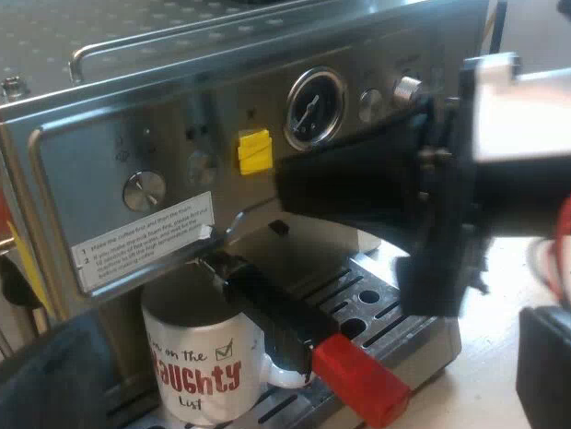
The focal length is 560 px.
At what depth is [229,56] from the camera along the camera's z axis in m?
0.247

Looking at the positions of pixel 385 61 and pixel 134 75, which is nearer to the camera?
pixel 134 75

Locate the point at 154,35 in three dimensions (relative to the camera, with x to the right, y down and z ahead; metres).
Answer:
(-0.053, -0.072, 0.229)

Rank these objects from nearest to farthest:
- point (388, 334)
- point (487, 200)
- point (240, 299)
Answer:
point (487, 200), point (240, 299), point (388, 334)

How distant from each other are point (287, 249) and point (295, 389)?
0.419 ft

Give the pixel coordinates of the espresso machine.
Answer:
[172, 129]

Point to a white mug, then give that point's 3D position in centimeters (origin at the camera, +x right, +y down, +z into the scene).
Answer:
(194, 360), at (-5.8, 9.3, 35.7)

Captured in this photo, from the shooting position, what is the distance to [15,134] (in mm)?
200

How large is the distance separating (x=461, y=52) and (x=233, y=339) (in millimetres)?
234

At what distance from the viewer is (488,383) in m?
0.491

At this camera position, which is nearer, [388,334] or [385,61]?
[385,61]

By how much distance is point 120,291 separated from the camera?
0.840 ft

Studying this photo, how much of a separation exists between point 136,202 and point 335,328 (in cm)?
11.5

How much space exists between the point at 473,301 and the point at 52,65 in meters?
0.478

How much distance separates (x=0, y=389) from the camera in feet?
0.293

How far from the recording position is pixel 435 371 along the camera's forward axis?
19.07 inches

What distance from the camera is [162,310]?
35.8 centimetres

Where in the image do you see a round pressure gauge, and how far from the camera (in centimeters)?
[313,109], 29.3 centimeters

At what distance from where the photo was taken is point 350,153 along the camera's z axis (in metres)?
0.248

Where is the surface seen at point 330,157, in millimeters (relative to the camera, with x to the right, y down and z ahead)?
(20, -26, 254)
